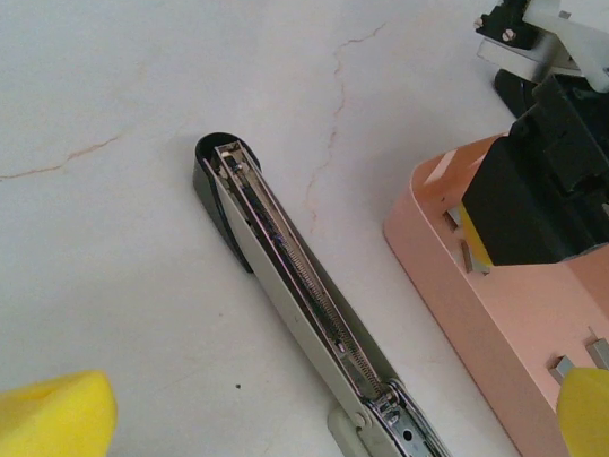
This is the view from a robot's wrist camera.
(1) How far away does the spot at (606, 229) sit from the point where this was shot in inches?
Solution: 6.3 inches
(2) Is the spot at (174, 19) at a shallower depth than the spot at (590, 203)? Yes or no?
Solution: no
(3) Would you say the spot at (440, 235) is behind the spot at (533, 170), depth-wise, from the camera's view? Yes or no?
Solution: yes
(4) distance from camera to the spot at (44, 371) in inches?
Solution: 6.7 inches
